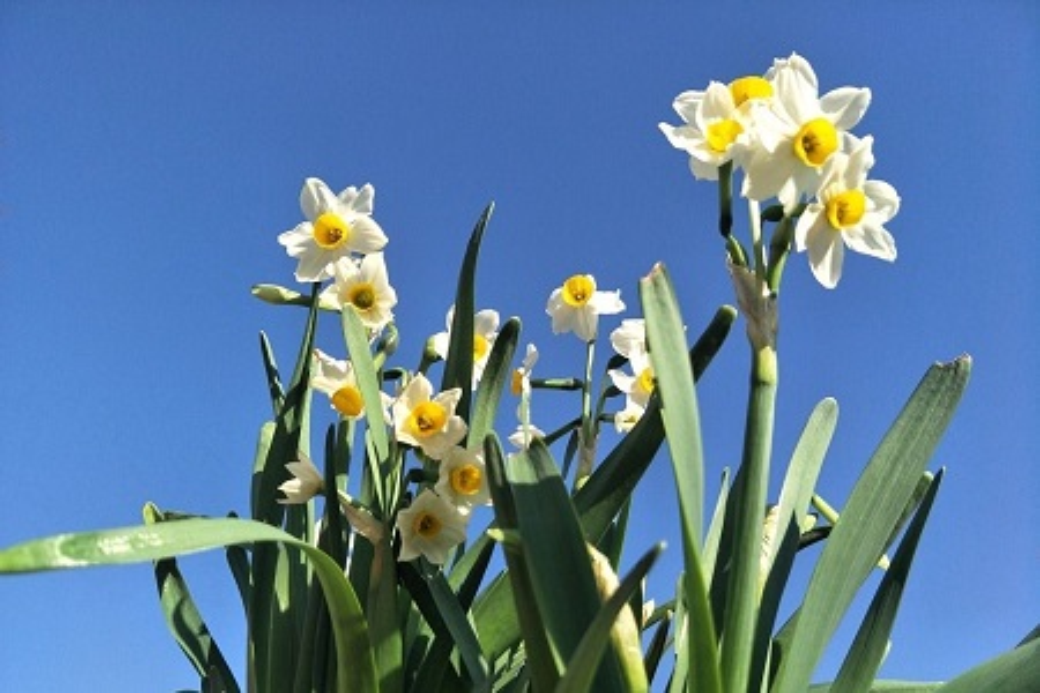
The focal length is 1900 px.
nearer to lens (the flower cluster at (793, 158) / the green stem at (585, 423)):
the flower cluster
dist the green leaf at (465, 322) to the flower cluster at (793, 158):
6.6 inches
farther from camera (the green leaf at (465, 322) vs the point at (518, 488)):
the green leaf at (465, 322)
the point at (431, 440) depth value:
25.8 inches
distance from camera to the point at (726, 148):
23.1 inches
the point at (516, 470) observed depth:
22.9 inches
